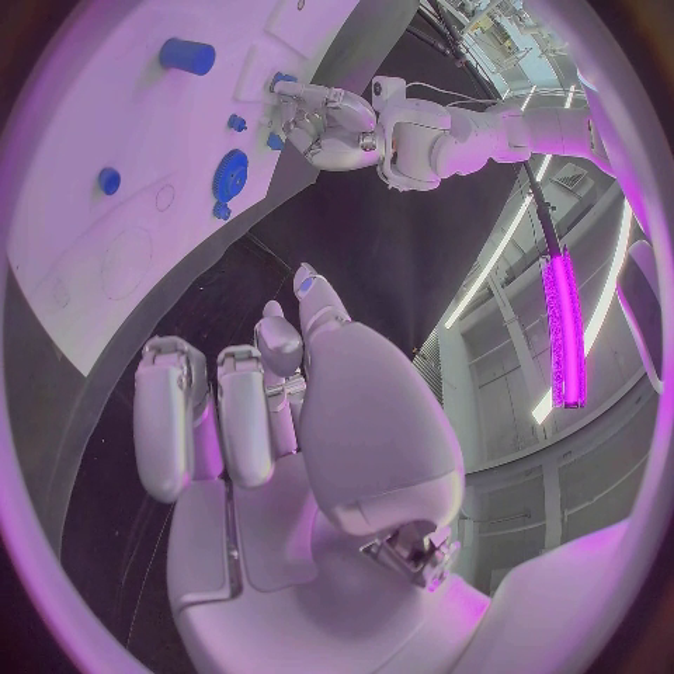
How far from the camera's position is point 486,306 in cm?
234.7

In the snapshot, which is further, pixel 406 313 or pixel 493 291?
pixel 493 291

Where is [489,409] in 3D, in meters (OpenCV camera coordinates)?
(2.244, 0.830, 2.065)

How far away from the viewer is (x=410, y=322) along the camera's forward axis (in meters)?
1.267

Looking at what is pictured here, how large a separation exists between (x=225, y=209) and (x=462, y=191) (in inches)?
50.96

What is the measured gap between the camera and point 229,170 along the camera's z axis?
0.591 ft

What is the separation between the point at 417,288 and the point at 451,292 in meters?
0.285

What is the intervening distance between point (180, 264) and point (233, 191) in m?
0.110

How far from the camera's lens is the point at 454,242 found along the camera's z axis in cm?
102.5

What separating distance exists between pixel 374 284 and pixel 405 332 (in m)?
0.391

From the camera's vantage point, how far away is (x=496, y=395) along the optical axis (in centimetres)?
207.7

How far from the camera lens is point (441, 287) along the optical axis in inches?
45.82

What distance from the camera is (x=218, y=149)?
15.3 centimetres

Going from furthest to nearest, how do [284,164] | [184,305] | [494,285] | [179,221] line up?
[494,285] → [184,305] → [284,164] → [179,221]

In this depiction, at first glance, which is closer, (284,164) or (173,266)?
(173,266)

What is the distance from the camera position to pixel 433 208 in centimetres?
93.3

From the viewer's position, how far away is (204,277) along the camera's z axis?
656 millimetres

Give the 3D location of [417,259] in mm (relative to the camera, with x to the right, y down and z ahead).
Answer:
(538, -385, 1073)

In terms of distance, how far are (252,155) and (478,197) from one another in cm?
135.7

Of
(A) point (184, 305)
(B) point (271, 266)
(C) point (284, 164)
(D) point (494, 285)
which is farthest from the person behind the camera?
(D) point (494, 285)

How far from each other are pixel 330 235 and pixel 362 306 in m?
0.406

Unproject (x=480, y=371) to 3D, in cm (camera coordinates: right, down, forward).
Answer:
(233.4, 43.9, 240.1)

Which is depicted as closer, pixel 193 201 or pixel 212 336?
pixel 193 201
